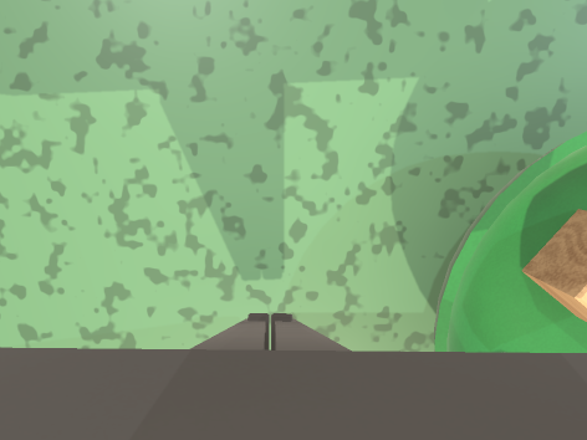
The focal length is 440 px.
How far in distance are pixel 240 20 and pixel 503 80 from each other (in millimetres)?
75

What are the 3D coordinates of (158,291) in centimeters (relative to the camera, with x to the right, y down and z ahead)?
(-4.1, 2.2, 13.1)

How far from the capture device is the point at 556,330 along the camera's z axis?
0.459 feet

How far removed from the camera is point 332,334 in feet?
0.454

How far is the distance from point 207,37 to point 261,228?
0.055 m

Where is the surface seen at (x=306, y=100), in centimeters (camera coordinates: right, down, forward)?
(0.3, -3.4, 12.4)

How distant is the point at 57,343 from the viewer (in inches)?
5.18

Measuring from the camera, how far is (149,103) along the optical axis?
12.1 cm

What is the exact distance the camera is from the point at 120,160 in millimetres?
123

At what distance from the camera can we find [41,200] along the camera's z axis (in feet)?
0.404

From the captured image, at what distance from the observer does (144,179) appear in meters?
0.124

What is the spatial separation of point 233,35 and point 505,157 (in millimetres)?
85

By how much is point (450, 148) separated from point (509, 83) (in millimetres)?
23

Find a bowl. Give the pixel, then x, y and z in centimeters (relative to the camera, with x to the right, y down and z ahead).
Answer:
[529, 224], at (6.7, 0.1, 13.2)

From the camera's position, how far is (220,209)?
0.128 metres
